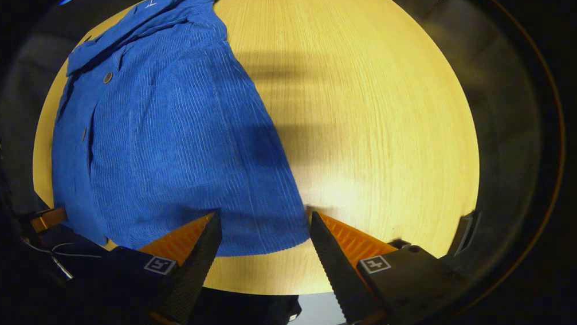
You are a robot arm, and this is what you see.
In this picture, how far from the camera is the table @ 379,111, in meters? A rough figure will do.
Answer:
0.17 m
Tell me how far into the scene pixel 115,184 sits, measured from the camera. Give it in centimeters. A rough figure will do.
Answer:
14 cm
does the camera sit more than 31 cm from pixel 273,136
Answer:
no
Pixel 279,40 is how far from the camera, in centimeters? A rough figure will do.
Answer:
18 cm
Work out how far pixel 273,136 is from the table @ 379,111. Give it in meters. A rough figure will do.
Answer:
0.12 m
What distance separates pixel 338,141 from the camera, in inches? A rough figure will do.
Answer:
7 in
